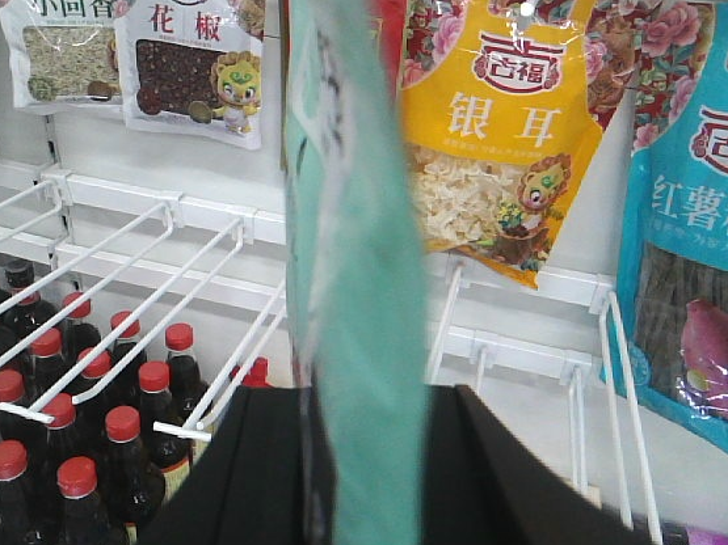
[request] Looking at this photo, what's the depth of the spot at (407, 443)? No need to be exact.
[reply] I'd estimate 9 centimetres.
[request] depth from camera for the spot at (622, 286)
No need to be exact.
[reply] 60 centimetres or so.
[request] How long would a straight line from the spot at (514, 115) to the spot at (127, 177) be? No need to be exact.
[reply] Close to 44 centimetres.
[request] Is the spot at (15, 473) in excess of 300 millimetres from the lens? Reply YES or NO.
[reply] YES
